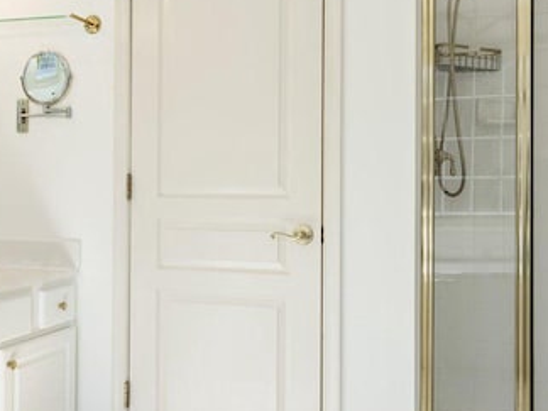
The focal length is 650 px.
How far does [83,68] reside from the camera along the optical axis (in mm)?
2521

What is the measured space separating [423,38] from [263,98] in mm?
598

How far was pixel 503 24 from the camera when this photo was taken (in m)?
2.31

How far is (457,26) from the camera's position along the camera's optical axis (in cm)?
232

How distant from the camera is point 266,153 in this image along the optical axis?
2305 millimetres

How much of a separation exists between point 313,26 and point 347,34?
121 mm

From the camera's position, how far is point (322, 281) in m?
2.25

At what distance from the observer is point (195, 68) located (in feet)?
7.83

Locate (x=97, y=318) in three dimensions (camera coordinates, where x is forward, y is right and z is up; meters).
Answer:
(2.52, -0.68, -0.44)

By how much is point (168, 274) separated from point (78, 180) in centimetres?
52

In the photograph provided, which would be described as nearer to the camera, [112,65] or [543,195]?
[112,65]

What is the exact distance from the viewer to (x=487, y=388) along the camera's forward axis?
92.5 inches

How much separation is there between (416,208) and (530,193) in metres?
0.43

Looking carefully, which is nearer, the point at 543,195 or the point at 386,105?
the point at 386,105

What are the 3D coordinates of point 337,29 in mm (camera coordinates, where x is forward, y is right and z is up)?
(2213, 215, 597)

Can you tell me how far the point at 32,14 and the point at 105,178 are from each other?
0.73m

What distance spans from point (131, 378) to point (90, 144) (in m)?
0.91

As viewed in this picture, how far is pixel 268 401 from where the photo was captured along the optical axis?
2.31m

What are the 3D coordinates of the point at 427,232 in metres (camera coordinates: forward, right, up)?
(2.28, 0.53, -0.09)

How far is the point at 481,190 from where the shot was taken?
2339 mm
